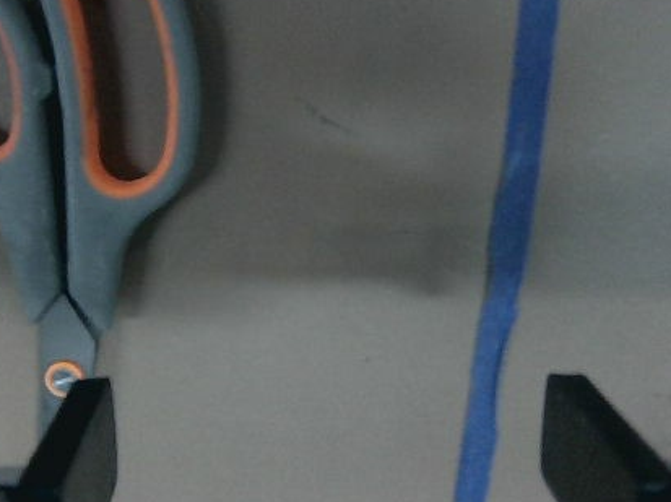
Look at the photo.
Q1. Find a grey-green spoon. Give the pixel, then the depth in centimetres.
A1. The camera can't see the grey-green spoon from here.

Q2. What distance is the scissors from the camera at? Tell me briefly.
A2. The depth of the scissors is 20.1 centimetres.

